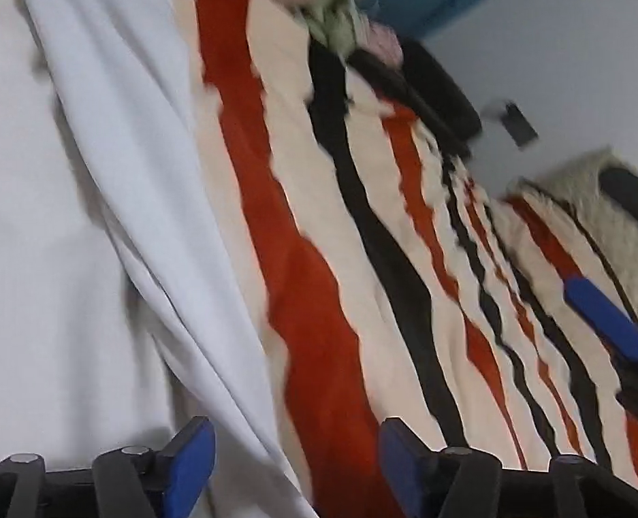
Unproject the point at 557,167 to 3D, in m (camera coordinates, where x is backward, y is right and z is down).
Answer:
(-1.628, 0.837, -0.333)

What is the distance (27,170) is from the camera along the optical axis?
18.3 cm

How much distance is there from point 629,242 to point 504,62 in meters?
0.938

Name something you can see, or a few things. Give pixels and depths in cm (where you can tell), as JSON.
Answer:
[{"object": "white T-shirt", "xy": [131, 159]}, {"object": "striped blanket", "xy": [295, 254], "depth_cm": 36.2}]

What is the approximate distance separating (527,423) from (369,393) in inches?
16.73

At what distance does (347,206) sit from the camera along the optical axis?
1.752 ft

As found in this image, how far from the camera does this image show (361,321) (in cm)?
38.6

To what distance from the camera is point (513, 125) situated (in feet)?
5.800

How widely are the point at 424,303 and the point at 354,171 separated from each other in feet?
0.632

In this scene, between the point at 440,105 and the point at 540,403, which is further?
the point at 440,105

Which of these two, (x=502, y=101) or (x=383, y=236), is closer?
(x=383, y=236)

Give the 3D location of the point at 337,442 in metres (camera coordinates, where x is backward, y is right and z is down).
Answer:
(-0.273, 0.011, 0.103)

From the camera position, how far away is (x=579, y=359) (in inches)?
42.84

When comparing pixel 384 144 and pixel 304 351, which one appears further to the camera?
pixel 384 144

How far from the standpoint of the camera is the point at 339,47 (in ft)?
4.408

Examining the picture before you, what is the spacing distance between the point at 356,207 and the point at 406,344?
0.563 feet

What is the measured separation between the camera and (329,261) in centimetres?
42.2

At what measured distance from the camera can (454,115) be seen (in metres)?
1.799
